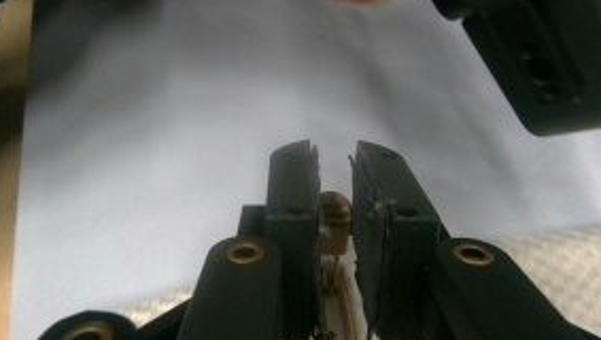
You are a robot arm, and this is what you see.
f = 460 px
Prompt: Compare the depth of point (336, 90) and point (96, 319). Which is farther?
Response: point (336, 90)

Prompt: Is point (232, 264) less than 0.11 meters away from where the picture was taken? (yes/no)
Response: yes

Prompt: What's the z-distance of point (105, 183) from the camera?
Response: ~0.141 meters

